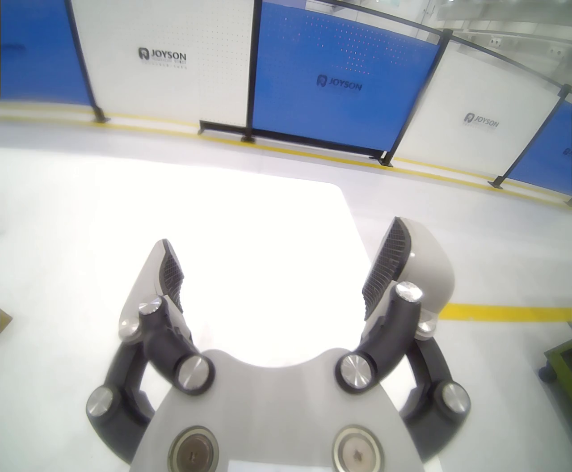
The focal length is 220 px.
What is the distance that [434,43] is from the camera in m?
1.566

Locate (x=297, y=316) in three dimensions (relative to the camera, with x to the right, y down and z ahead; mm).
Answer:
(18, 121, 288)

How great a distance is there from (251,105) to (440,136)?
1848mm

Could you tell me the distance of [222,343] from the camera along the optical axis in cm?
24.9

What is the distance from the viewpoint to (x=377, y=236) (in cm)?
143.5

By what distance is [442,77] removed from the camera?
1709 millimetres

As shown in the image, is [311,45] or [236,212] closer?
[236,212]

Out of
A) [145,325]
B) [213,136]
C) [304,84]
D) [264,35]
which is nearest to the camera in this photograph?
[145,325]

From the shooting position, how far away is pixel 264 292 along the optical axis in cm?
30.5

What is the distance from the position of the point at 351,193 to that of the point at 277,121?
964mm

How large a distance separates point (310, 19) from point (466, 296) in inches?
83.17

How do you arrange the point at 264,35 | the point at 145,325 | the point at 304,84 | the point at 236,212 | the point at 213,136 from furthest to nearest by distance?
1. the point at 213,136
2. the point at 304,84
3. the point at 264,35
4. the point at 236,212
5. the point at 145,325

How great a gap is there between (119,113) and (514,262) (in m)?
3.529

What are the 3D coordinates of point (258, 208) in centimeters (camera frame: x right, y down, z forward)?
(-5.1, -3.5, 43.9)

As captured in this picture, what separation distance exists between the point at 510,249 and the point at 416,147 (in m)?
1.203

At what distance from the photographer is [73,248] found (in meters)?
0.307

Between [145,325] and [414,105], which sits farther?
[414,105]

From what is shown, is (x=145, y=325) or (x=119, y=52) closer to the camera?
(x=145, y=325)

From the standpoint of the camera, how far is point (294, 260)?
14.01 inches

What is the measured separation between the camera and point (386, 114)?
1925 millimetres

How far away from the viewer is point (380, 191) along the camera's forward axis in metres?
1.837

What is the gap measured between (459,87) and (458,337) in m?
2.005

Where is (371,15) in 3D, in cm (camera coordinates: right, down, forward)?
(64.5, -155.2, 149.0)
